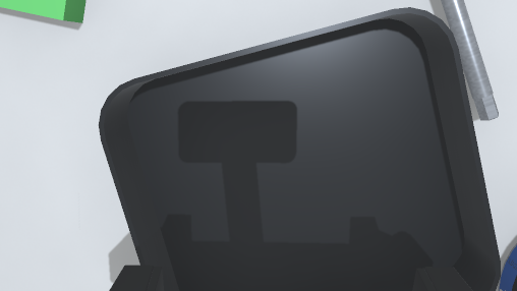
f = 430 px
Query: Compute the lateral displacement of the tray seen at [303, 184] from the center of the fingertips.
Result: Right by 13mm.
